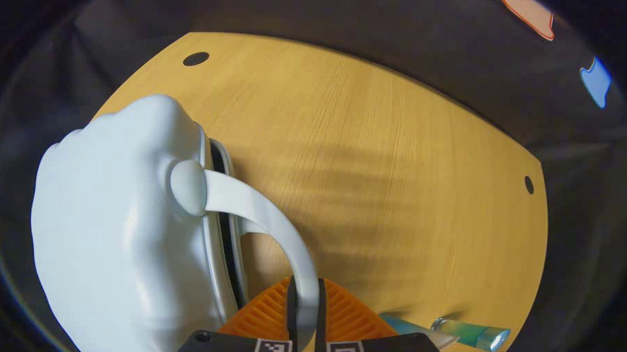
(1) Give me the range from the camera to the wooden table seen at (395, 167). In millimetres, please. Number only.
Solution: 242
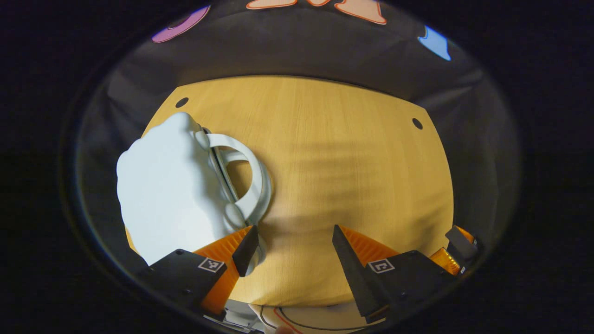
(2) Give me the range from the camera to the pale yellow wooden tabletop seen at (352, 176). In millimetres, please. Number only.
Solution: 316
